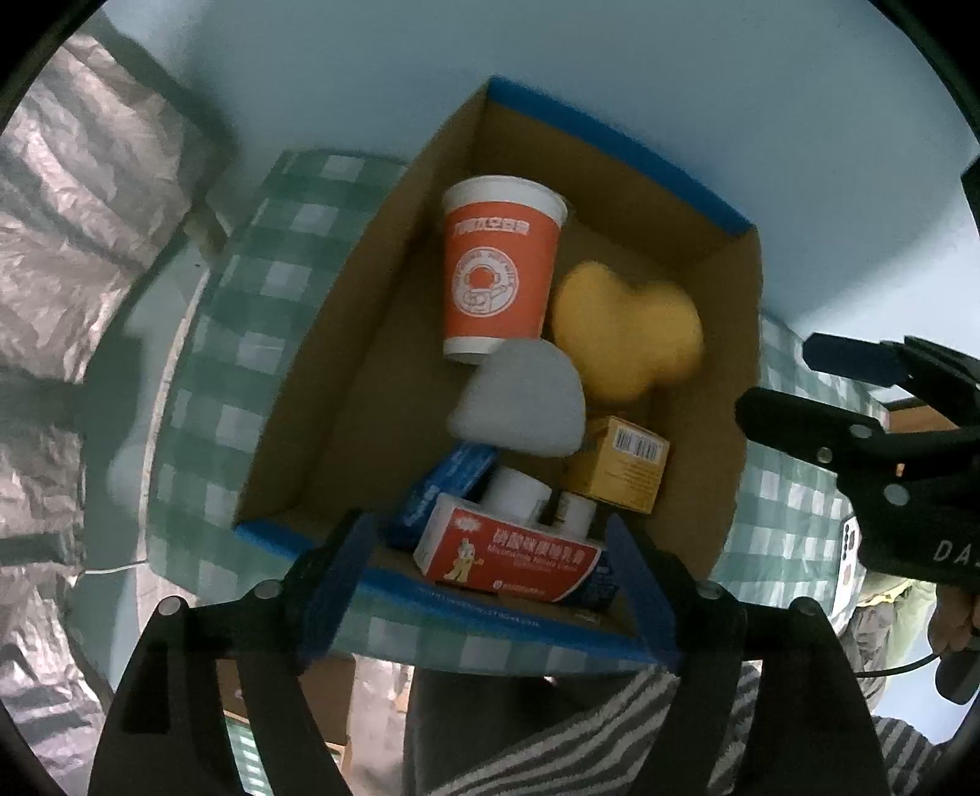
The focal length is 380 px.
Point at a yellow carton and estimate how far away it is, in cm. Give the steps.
Location: (619, 465)
Endpoints: (603, 503), (630, 422)
Apparent size = √((630 − 603)² + (503 − 422)²) = 85 px
Actual size ≈ 5.2 cm
Distance from the camera = focal length × actual size ÷ apparent size = 380 × 5.2 ÷ 85 = 23.2 cm
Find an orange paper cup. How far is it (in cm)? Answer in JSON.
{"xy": [500, 275], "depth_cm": 20.0}
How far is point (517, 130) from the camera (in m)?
0.209
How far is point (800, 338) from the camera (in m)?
0.350
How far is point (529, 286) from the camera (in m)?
0.205
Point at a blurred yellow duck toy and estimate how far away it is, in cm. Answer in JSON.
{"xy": [631, 330], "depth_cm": 21.0}
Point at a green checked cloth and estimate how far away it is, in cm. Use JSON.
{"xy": [244, 342], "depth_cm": 21.9}
